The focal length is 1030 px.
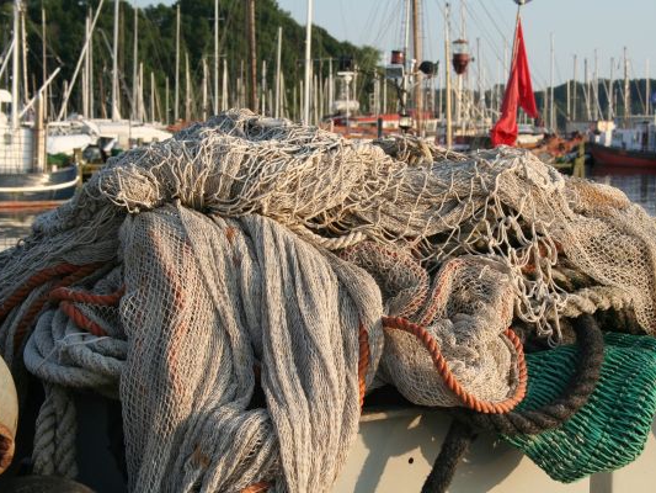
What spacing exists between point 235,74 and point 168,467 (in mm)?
53835

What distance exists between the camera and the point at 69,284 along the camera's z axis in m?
3.68

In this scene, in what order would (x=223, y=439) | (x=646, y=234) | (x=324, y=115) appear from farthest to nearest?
1. (x=324, y=115)
2. (x=646, y=234)
3. (x=223, y=439)

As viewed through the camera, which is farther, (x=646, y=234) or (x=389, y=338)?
(x=646, y=234)

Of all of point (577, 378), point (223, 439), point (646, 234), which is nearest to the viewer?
point (223, 439)

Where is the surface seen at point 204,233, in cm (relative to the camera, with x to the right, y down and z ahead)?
(-40, -4, 332)

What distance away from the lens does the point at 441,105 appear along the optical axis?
62.8 meters

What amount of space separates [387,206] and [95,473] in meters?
1.42

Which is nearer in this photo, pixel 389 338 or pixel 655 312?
pixel 389 338

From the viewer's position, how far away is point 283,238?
3427 millimetres

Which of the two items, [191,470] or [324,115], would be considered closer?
[191,470]

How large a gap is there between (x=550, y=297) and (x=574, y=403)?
51cm

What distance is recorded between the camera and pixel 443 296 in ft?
11.3

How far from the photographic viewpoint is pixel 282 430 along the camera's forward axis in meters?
2.81

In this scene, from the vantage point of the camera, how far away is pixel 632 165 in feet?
184

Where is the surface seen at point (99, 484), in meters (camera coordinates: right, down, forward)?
(-0.72, 0.75, 3.23)

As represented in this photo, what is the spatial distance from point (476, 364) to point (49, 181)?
27.2 m

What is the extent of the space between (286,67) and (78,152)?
135 ft

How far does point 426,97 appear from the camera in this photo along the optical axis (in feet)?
135

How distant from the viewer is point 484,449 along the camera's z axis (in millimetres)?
3526

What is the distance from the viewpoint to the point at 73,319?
3313mm

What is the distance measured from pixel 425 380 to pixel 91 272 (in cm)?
133

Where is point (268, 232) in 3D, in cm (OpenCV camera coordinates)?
(-20, -5, 342)
